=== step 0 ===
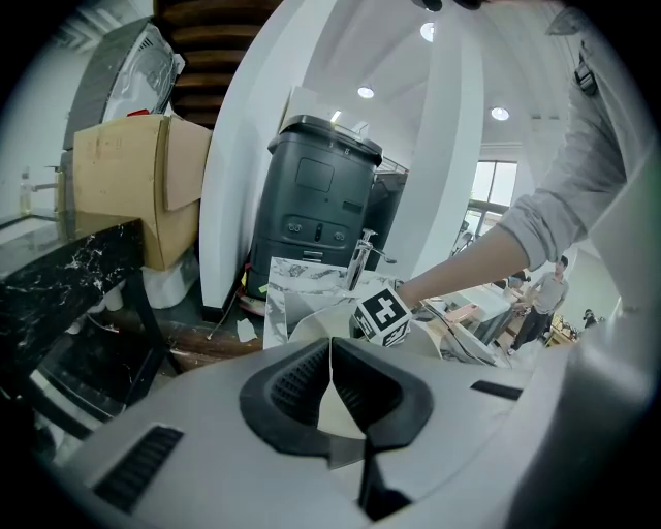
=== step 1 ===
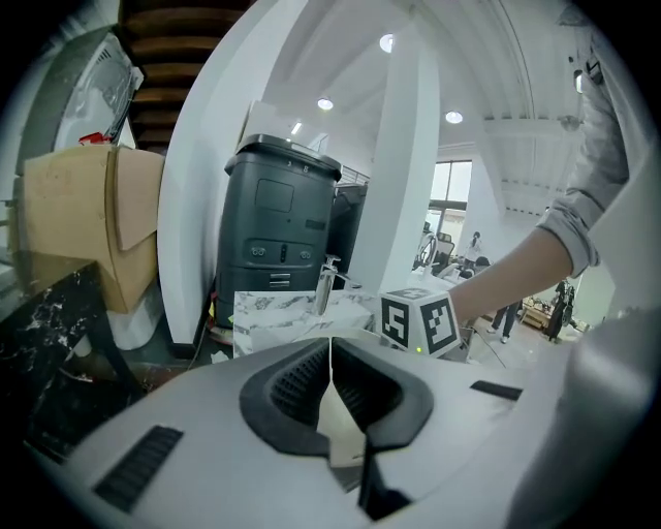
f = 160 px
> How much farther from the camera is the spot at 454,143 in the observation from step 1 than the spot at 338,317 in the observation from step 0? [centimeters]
321 cm
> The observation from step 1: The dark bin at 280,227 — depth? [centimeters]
approximately 69 cm
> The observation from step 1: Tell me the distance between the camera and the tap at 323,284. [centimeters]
approximately 42 cm
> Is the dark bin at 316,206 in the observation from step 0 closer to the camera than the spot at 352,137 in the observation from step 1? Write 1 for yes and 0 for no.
1
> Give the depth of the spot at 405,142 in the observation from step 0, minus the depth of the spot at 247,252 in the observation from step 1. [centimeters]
389 cm
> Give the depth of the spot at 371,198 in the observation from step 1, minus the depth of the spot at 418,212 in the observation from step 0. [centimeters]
13 cm
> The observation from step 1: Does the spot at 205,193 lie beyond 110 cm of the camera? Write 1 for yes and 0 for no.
0
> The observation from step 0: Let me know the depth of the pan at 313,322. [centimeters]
approximately 36 cm
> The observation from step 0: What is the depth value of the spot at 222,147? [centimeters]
approximately 43 cm
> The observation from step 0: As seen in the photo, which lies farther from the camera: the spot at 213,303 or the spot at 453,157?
the spot at 213,303
